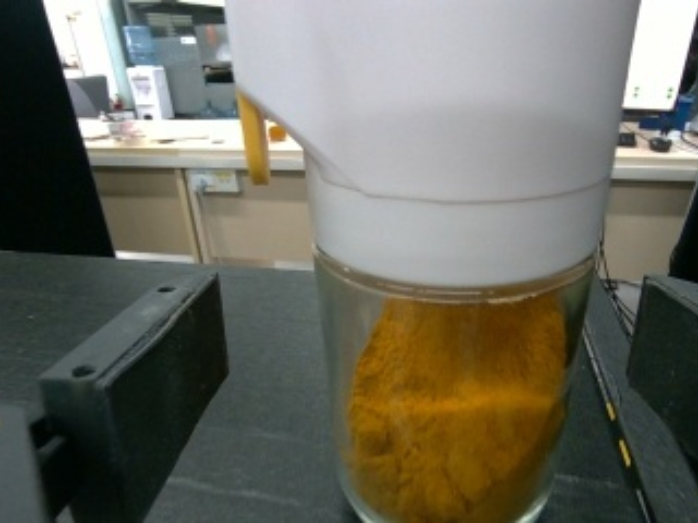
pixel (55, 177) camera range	125cm
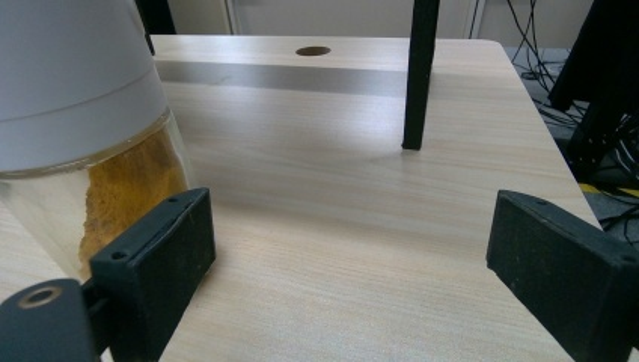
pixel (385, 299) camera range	18cm
